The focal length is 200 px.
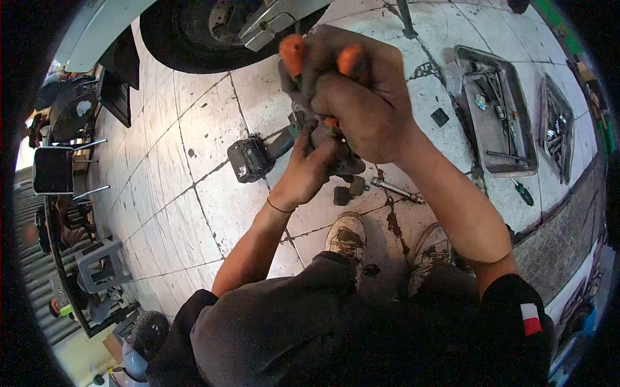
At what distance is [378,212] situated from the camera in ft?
1.687

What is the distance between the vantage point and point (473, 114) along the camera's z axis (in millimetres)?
348

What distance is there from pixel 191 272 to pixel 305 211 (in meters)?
0.633

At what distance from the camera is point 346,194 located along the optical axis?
52.0 cm

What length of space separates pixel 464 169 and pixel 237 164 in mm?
629

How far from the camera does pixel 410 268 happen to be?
1.666 feet

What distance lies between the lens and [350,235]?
0.482 m

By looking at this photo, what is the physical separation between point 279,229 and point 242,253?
0.070 meters

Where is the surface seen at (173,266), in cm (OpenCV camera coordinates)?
(-72.4, 32.9, 75.5)

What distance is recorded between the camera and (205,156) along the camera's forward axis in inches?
23.63

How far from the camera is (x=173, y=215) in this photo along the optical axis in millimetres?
687

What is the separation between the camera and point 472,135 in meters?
0.414

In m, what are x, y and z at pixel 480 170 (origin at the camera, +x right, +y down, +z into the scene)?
(0.466, -0.087, 0.423)

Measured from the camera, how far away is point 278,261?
0.601 metres

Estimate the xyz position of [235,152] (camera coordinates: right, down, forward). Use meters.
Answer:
(-0.221, -0.130, 0.487)

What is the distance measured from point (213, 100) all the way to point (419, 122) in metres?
0.663
